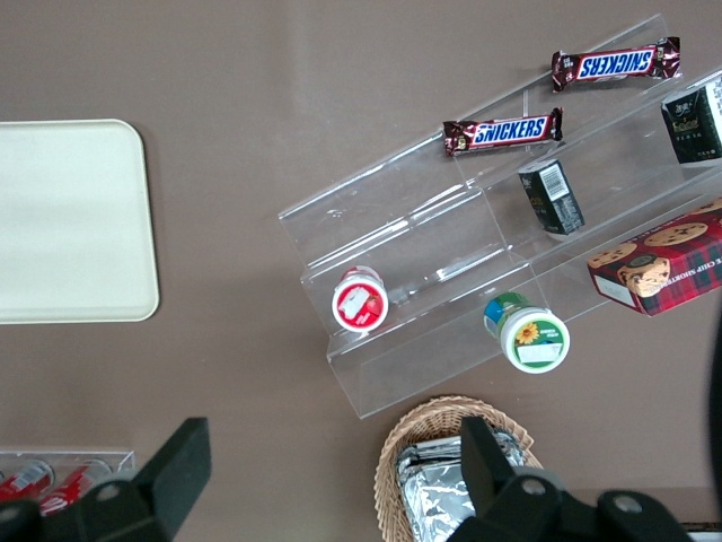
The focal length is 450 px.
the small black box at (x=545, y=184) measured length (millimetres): 76
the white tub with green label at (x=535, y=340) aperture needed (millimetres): 49
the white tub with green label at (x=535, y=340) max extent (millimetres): 82
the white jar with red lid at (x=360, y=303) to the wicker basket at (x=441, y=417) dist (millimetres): 263
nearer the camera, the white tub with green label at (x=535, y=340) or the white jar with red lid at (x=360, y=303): white tub with green label
